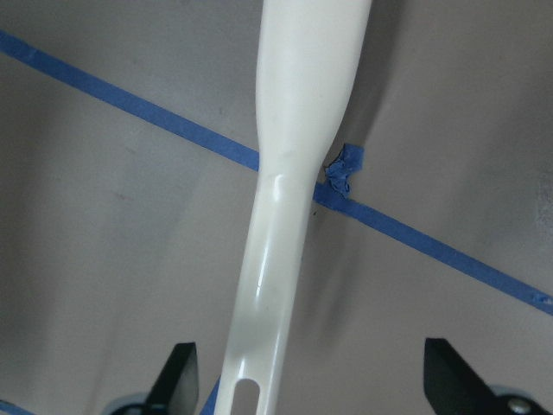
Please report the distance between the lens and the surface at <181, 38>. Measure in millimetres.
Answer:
Around 198 mm.
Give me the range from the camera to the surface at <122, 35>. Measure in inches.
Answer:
About 7.9 in.
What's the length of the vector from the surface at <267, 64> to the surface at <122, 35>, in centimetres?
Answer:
The distance is about 9.3 cm.
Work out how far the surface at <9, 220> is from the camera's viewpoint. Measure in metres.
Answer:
Somewhere near 0.237 m.
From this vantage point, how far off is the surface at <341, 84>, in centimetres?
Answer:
Roughly 14.8 cm from the viewpoint.
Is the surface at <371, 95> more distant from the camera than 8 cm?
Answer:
yes
